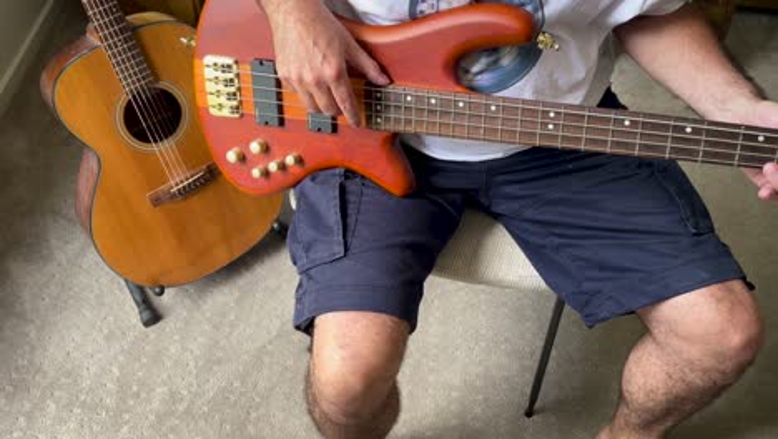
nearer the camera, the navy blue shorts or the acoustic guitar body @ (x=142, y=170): the navy blue shorts
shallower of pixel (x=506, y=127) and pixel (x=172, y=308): pixel (x=506, y=127)
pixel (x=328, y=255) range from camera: 189 cm
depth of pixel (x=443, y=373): 242 cm
